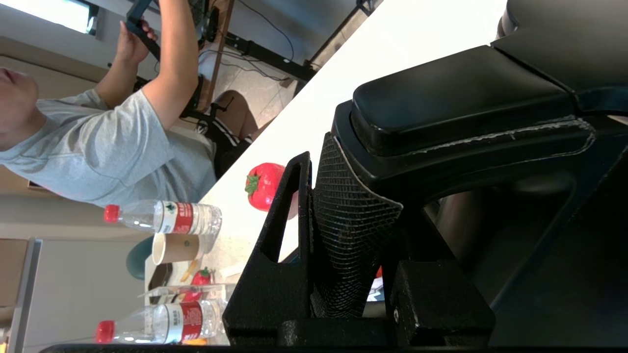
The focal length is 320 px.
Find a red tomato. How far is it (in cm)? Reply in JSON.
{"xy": [265, 174], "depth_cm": 45.8}
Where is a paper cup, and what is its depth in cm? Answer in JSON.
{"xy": [175, 246], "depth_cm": 66.9}
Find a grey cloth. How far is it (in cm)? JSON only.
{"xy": [101, 156], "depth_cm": 77.9}
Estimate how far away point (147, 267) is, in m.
1.025
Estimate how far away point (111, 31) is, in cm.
322.7
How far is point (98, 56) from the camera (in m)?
2.885
